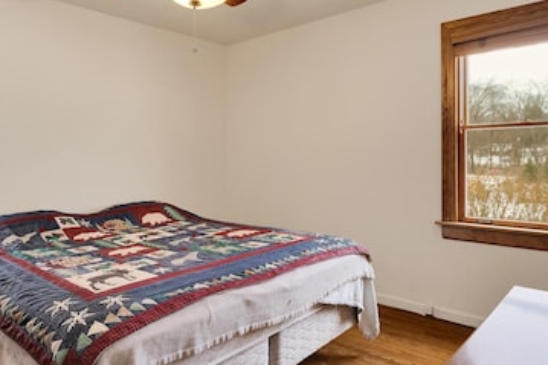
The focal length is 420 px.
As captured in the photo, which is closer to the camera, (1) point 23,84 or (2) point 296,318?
(2) point 296,318

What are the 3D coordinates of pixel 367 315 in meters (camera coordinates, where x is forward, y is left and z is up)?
(2.82, -0.55, -0.82)

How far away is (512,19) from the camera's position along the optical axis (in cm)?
307

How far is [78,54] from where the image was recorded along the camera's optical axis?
328 centimetres

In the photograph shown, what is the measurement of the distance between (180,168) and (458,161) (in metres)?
2.44

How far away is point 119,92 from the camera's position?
3.61 metres

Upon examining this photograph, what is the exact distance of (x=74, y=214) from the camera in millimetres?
3080

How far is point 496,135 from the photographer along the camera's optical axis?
3268 millimetres

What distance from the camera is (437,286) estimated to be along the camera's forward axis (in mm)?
3468

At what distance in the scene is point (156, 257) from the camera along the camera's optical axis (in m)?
2.30

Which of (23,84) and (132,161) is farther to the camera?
(132,161)

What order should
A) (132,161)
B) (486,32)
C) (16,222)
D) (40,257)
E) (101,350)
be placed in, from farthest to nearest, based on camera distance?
(132,161), (486,32), (16,222), (40,257), (101,350)

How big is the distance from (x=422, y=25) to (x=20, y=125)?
315 centimetres

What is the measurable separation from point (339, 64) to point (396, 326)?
2.16m

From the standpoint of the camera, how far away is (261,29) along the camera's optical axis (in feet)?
13.6

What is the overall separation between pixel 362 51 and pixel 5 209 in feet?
10.2

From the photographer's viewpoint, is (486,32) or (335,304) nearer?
(335,304)

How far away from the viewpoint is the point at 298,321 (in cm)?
232

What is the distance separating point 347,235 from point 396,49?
5.23 feet

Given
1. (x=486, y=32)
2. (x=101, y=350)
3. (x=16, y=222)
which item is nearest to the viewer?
(x=101, y=350)

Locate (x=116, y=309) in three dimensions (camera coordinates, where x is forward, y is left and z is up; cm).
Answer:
(149, 58, -46)

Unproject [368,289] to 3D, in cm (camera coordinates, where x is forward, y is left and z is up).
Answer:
(281, -56, -66)

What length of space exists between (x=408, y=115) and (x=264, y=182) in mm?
1547
